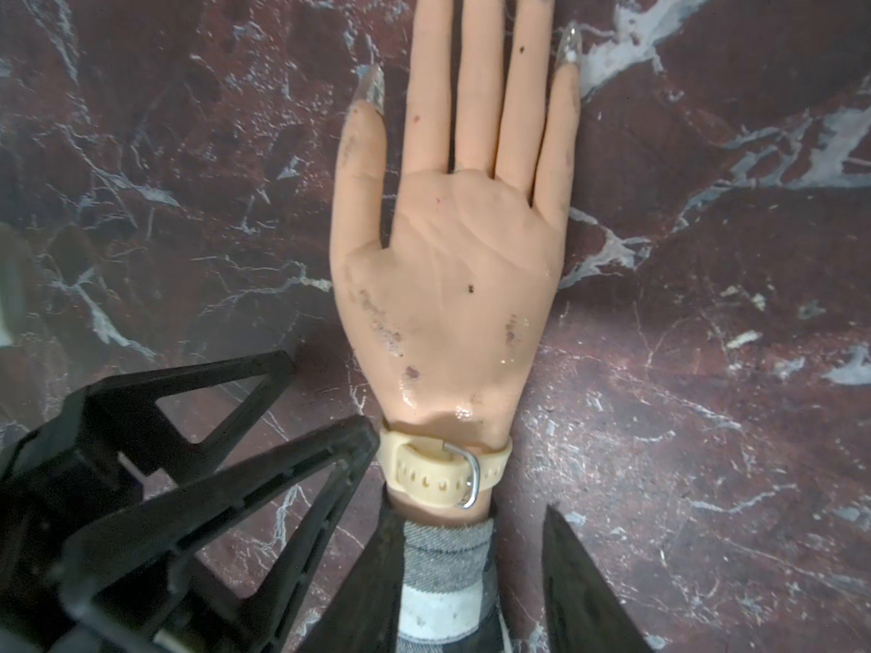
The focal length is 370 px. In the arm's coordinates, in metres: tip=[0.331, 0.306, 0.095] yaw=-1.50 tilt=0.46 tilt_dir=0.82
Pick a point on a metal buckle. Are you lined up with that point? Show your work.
Metal buckle: at (466, 454)
Going straight down, the gripper lands at: (528, 414)
Gap right in the image ~ -0.016 m
Gap up in the image ~ -0.001 m
Image right, in the arm's axes = (cos(yaw), sin(yaw)) = (cos(-1.50), sin(-1.50)) = (0.071, -0.997)
Image up, in the arm's axes = (-sin(yaw), cos(yaw)) = (0.997, 0.071)
Move = gap right * image right + gap up * image up = -0.016 * (0.071, -0.997) + (-0.001) * (0.997, 0.071) = (-0.002, 0.016) m
Goal = tip + move = (0.331, 0.306) + (-0.002, 0.016) = (0.329, 0.322) m
Length of the move = sqrt((-0.002)**2 + 0.016**2) = 0.016 m
Lined up (within 0.02 m)? 0.016 < 0.02, so yes
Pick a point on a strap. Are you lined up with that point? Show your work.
Strap: at (426, 468)
Going straight down, the gripper lands at: (528, 414)
Gap right in the image ~ -0.028 m
Gap up in the image ~ -0.004 m
Image right, in the arm's axes = (cos(yaw), sin(yaw)) = (cos(-1.50), sin(-1.50)) = (0.071, -0.997)
Image up, in the arm's axes = (-sin(yaw), cos(yaw)) = (0.997, 0.071)
Move = gap right * image right + gap up * image up = -0.028 * (0.071, -0.997) + (-0.004) * (0.997, 0.071) = (-0.006, 0.028) m
Goal = tip + move = (0.331, 0.306) + (-0.006, 0.028) = (0.325, 0.334) m
Length of the move = sqrt((-0.006)**2 + 0.028**2) = 0.029 m
Lined up (within 0.02 m)? 0.029 >= 0.02, so no
